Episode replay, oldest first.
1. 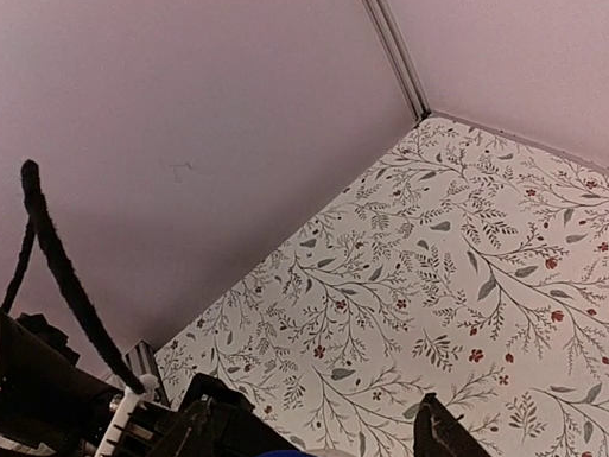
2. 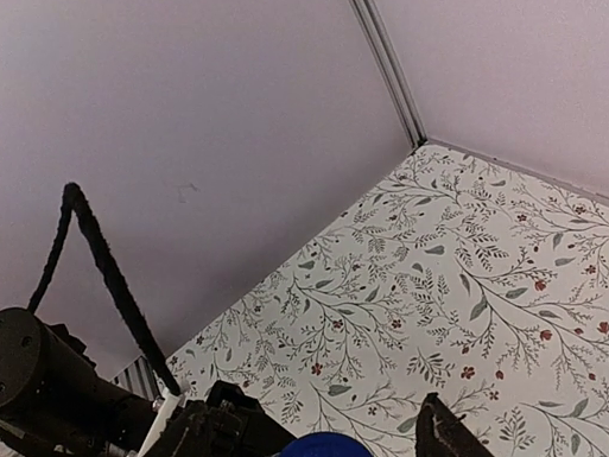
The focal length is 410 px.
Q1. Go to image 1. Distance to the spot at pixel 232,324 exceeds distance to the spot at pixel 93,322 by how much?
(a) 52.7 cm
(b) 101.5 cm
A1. a

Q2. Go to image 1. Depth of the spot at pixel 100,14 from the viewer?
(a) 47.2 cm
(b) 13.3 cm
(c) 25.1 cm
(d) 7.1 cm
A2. a

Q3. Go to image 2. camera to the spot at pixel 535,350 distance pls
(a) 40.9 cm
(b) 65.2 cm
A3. a

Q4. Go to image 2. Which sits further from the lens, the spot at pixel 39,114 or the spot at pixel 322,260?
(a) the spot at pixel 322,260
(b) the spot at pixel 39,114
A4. a

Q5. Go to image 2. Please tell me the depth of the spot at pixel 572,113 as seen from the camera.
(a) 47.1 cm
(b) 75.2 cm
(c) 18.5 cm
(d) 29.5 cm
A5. a

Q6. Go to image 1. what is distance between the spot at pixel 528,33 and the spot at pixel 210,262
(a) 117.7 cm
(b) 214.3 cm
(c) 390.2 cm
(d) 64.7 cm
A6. d

